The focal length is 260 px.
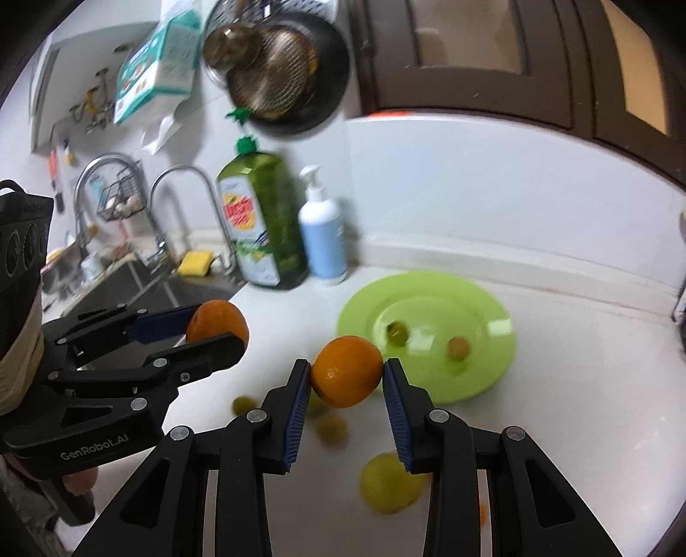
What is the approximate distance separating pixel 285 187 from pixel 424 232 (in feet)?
0.740

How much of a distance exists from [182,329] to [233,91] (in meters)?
0.402

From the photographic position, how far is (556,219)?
0.964 ft

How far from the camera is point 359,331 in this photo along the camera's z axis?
319 millimetres

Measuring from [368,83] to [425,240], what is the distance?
0.944 ft

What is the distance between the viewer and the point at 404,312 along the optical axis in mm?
348

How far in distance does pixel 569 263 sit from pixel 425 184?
27.2 cm

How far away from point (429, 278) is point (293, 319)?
0.208 m

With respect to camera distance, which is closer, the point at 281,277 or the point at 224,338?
the point at 224,338

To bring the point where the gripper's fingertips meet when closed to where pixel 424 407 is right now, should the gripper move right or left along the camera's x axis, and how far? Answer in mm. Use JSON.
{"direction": "right", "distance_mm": 25}

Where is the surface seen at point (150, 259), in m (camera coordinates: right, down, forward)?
(-0.494, -0.088, 0.530)

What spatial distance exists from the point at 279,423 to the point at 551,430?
10.71 inches

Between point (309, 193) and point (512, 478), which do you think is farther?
point (309, 193)

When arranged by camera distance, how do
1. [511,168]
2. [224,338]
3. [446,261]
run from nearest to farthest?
[224,338]
[511,168]
[446,261]

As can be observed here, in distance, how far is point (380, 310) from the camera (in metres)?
0.354

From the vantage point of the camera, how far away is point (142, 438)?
0.198 ft

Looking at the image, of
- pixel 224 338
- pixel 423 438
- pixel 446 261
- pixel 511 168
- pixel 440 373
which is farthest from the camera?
pixel 446 261

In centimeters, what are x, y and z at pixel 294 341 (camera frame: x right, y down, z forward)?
(-6.8, 6.1, 33.6)

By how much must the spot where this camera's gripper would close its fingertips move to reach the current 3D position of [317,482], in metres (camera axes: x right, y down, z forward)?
(-0.027, 0.129, 0.061)

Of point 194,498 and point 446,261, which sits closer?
point 194,498

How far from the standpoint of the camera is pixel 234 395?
0.273 meters

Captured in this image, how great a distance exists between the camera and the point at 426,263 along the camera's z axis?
1.377 ft

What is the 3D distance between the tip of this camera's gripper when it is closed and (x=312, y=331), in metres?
0.225

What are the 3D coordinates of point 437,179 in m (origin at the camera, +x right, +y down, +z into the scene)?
(0.133, -0.168, 0.344)

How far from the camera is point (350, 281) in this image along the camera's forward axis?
0.433m

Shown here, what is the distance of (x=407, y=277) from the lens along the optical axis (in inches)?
15.27

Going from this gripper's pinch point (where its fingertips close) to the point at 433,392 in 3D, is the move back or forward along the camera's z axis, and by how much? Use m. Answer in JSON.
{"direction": "forward", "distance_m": 0.108}
